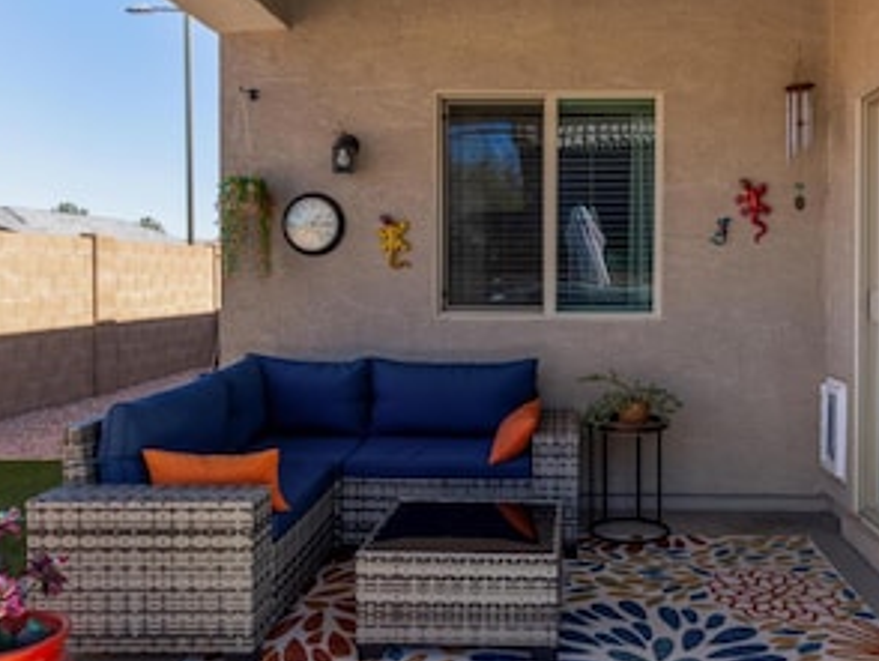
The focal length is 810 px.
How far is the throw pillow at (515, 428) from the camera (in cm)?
402.7
